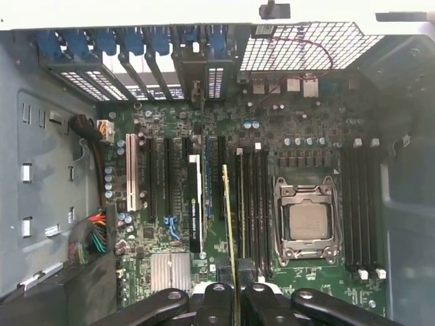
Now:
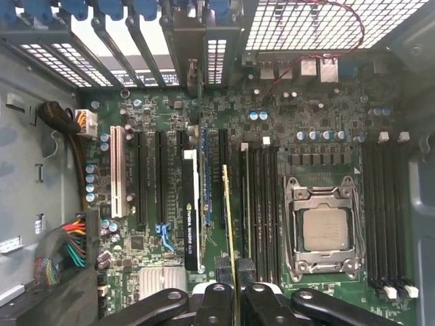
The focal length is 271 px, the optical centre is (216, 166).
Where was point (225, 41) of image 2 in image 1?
[222, 69]
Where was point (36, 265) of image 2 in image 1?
[70, 248]
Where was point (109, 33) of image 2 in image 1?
[131, 64]
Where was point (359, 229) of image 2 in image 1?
[338, 221]
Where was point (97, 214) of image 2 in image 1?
[114, 209]
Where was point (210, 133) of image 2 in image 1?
[210, 139]
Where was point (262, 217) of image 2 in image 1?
[254, 211]
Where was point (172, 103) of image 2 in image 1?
[178, 114]
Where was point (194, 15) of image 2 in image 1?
[197, 51]
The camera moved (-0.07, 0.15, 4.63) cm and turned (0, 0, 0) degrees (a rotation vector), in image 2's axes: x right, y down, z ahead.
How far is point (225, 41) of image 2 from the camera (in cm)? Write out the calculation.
In image 1: (222, 69)
Lens distortion: small
Without the rotation = (222, 69) rotated by (0, 0, 0) degrees = (222, 69)
Disparity in y = 69 - 41 = 28 px
Pixels from centre = 69 - 166 = -97 px
Depth = (focal length * move down - pixels from centre * move ahead) / disparity = (271 * 0.15 - (-97) * 4.63) / 28 = (40.65 - (-449.11)) / 28 = 489.76 / 28 = 17.5 cm
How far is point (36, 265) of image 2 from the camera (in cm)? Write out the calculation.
In image 1: (70, 248)
Lens distortion: small
Without the rotation = (70, 248) rotated by (0, 0, 0) degrees = (70, 248)
Disparity in x = 70 - 36 = 34 px
Pixels from centre = 70 - 216 = -146 px
Depth = (focal length * move right - pixels from centre * move ahead) / disparity = (271 * (-0.07) - (-146) * 4.63) / 34 = (-18.97 - (-675.98)) / 34 = 657.01 / 34 = 19.3 cm
